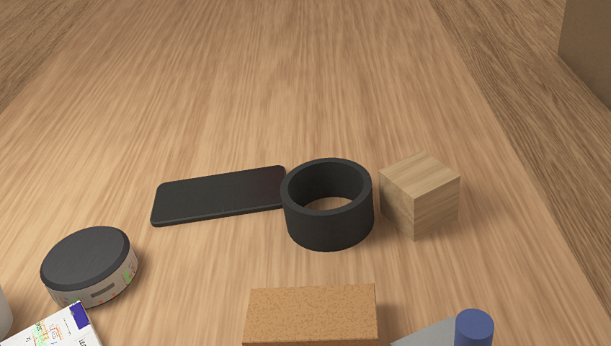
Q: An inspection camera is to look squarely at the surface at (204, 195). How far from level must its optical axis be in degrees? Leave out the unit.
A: 90
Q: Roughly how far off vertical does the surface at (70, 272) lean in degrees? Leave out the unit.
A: 90
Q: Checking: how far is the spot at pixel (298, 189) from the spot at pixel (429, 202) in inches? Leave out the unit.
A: 5
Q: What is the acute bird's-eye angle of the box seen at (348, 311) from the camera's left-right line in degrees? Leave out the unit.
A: 3
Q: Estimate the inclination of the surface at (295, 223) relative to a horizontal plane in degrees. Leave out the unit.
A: 90
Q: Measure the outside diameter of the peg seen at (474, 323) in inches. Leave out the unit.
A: 1
